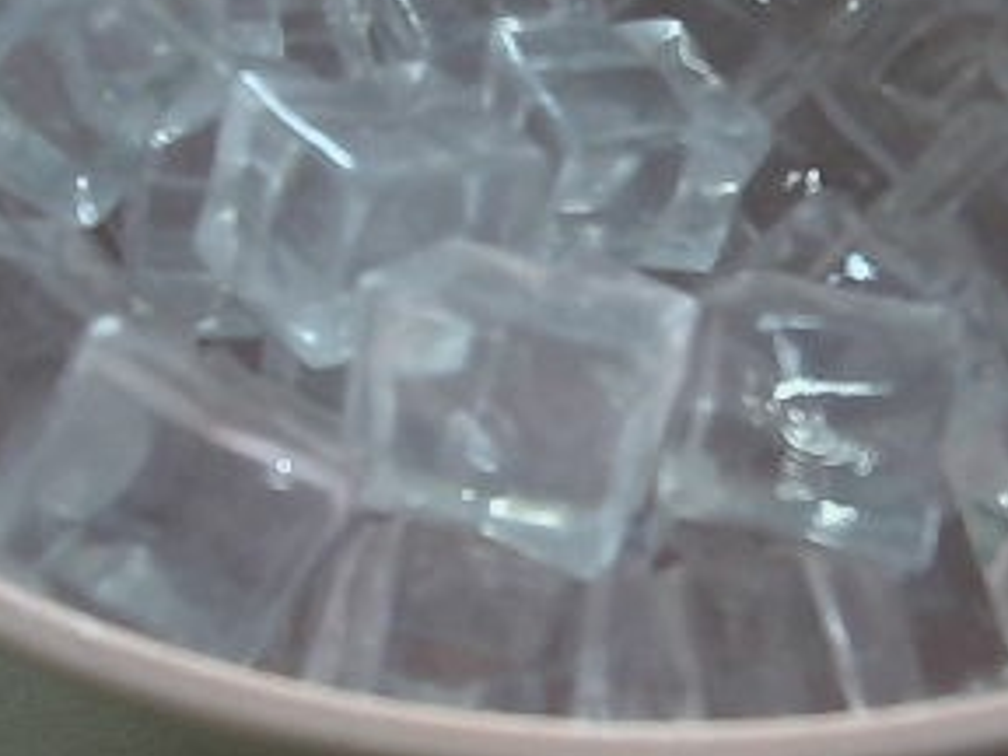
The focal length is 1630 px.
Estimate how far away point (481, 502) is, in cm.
13.3
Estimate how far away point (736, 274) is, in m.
0.159
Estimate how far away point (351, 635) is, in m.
0.124
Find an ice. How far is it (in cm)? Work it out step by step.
Location: (551, 299)
Opposite edges: (357, 341), (655, 444)
Size in the image = √((655 − 357)² + (444 − 341)²) = 315 px
Real size ≈ 2.7 cm
Depth = focal length × real size / size in the image = 1630 × 2.7 / 315 = 14.0 cm
